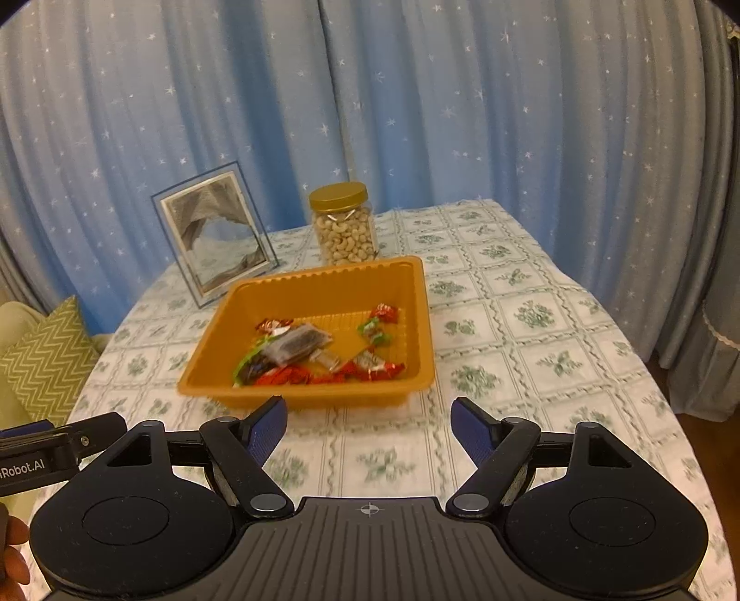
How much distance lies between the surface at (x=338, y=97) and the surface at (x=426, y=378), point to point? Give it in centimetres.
approx. 65.4 cm

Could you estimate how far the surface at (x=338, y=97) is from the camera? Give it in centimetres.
approx. 64.2 cm

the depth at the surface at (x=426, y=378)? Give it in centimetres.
approx. 29.0 cm

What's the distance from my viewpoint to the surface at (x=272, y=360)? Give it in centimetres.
approx. 38.9 cm

